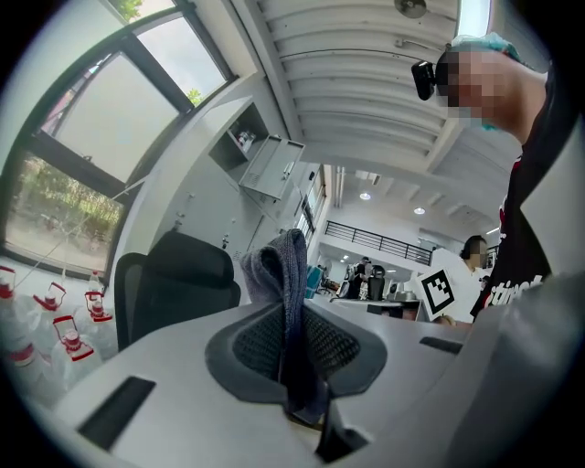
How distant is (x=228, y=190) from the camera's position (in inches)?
26.97

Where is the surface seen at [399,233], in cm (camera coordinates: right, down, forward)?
(585.8, 8.8, 639.7)

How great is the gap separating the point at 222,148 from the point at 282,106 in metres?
1.284

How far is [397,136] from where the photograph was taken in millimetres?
1328

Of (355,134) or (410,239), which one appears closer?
(355,134)

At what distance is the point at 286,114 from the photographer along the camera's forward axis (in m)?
1.493

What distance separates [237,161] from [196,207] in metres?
0.459

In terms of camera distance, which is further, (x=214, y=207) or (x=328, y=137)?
(x=328, y=137)

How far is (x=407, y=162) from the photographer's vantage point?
4.738ft

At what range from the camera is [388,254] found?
258.78 inches

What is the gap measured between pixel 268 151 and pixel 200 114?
67.8cm

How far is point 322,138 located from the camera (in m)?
1.904

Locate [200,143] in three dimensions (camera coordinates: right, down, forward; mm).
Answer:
(-430, -423, 524)

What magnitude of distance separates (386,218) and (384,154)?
6487mm

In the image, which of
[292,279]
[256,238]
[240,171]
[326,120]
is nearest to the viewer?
[292,279]

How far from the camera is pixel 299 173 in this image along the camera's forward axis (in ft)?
8.643

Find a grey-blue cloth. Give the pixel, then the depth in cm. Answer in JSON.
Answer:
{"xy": [286, 301], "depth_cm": 9.2}

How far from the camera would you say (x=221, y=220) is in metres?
0.704
